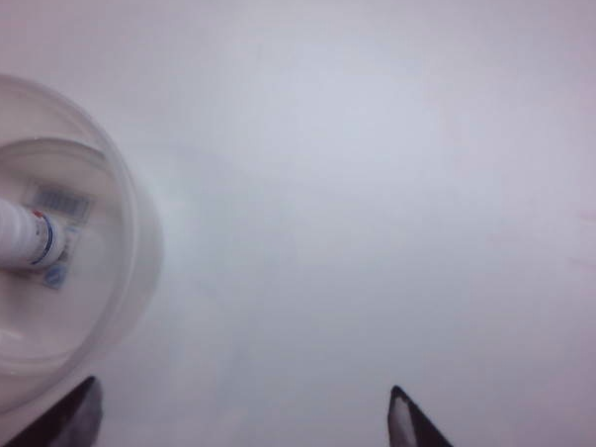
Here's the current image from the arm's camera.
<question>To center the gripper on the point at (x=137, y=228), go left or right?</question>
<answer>Left</answer>
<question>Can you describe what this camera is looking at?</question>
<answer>A pale, mostly bare surface fills most of the view. At the left edge, partly cut off, is a round translucent container with a small white cylindrical item inside. Two dark gripper tips poke in along the bottom.</answer>
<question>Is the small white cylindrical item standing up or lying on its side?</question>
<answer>It looks to be lying on its side.</answer>
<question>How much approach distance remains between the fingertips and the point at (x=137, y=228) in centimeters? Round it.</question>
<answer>Approx. 16 cm</answer>
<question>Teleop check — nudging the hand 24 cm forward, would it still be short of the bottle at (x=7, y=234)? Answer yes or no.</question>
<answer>No</answer>
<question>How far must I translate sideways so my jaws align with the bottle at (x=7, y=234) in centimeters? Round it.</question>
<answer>12 cm to the left</answer>
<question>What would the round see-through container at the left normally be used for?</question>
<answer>Holding or storing things</answer>
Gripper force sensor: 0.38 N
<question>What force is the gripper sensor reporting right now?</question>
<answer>0.38 N</answer>
